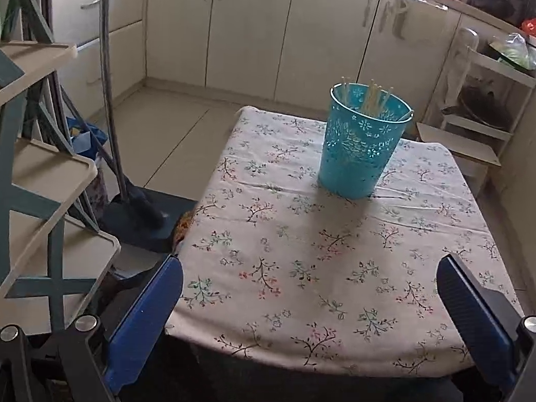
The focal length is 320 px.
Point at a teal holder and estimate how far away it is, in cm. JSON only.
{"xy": [359, 142], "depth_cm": 46.1}
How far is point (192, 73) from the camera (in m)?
1.525
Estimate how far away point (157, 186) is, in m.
1.063
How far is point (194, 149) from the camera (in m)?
1.267
